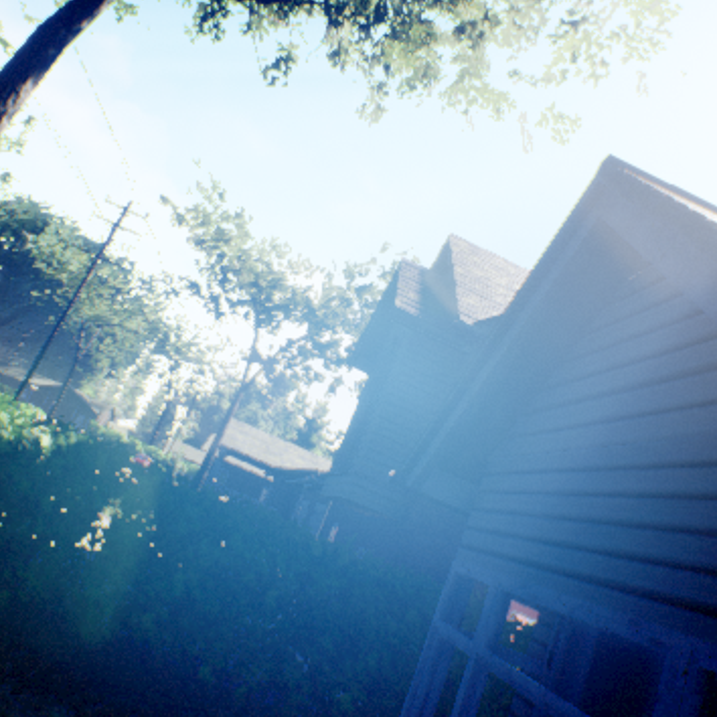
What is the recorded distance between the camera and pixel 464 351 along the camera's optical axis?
13.1m

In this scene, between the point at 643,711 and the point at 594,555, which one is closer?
the point at 594,555

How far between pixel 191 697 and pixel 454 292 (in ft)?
31.0

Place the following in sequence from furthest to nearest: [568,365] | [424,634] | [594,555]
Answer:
1. [424,634]
2. [568,365]
3. [594,555]

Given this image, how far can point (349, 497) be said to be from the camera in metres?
12.6

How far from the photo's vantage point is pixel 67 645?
7747 millimetres

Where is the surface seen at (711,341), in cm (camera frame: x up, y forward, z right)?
(10, 348, 191)

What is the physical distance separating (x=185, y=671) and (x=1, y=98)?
26.5ft

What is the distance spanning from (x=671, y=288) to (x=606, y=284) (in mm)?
762

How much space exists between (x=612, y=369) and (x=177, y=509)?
19.7 ft

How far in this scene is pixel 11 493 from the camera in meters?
7.95

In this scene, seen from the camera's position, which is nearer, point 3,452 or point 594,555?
point 594,555

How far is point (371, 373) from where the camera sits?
55.7 ft

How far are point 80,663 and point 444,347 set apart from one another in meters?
8.62

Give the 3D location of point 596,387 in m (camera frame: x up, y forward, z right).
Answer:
(-0.20, 4.54, 1.67)

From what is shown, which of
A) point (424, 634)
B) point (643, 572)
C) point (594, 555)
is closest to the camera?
point (643, 572)

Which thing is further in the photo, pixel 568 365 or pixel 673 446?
pixel 568 365

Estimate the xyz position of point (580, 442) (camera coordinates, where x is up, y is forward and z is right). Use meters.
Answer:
(-0.57, 4.44, 1.52)

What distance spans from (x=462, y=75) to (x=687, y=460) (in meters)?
10.6

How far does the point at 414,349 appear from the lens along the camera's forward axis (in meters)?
13.4

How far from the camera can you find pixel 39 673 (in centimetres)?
671

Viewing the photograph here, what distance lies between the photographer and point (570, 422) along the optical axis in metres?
4.71

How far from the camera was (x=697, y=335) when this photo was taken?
3624 mm
